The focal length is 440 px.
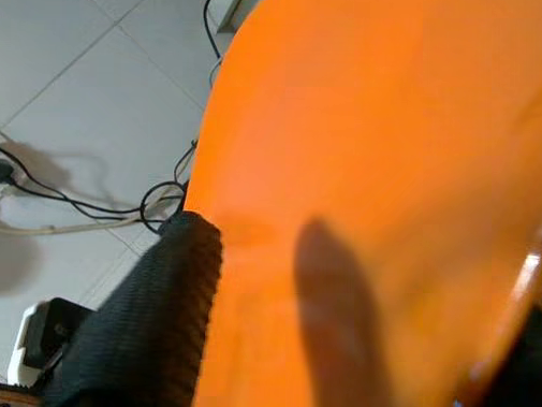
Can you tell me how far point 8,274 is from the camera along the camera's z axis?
27.84 inches

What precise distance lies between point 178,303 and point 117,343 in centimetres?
1.1

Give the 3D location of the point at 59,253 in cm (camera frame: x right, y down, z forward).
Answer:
(-35.5, 8.5, 72.9)

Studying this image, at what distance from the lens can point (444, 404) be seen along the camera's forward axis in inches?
2.39

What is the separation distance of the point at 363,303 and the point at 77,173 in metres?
0.736

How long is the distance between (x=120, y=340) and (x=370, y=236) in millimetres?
55

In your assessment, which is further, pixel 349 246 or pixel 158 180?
pixel 158 180

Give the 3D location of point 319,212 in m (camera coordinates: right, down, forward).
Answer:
(0.013, 0.002, 0.115)

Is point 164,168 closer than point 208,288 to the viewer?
No

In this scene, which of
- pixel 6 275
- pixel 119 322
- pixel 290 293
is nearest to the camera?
pixel 119 322

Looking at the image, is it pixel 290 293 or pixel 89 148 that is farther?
pixel 89 148

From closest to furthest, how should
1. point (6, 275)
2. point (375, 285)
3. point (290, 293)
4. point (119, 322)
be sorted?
point (119, 322), point (375, 285), point (290, 293), point (6, 275)

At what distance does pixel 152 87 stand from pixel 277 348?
2.387 ft

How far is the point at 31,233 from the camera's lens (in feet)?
2.348

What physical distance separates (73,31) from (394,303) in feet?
2.645

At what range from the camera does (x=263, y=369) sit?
0.112 m

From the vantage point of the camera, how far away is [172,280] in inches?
2.88

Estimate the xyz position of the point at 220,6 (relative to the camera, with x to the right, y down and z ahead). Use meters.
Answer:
(-0.087, -0.342, 0.744)

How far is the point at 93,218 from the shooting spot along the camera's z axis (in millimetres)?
743

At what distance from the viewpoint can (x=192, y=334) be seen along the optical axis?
69 mm

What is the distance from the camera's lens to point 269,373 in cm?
11.0

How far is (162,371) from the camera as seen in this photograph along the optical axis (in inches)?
2.41
